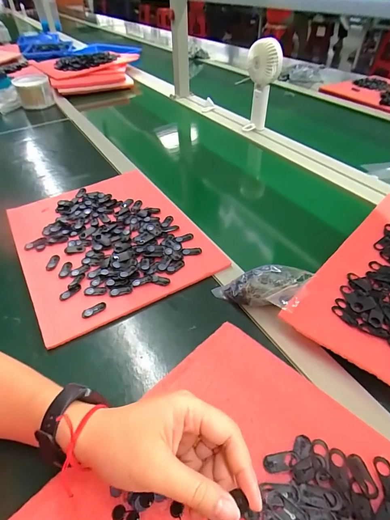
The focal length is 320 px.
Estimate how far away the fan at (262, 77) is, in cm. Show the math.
Edge pixels: (266, 37), (260, 130)
True size: about 23.2 cm
Apparent size = sqrt((266 - 260)^2 + (130 - 37)^2) = 93 px
Distance = focal length * true size / apparent size = 320 * 23.2 / 93 = 79.8 cm
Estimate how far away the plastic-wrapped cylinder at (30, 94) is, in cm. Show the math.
Edge pixels: (11, 80), (54, 104)
True size: about 16.2 cm
Apparent size = sqrt((54 - 11)^2 + (104 - 80)^2) = 49 px
Distance = focal length * true size / apparent size = 320 * 16.2 / 49 = 105.8 cm
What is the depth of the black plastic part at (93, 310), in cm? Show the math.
Edge pixels: (81, 316), (106, 304)
True size: about 3.4 cm
Apparent size = sqrt((106 - 81)^2 + (316 - 304)^2) = 28 px
Distance = focal length * true size / apparent size = 320 * 3.4 / 28 = 38.9 cm
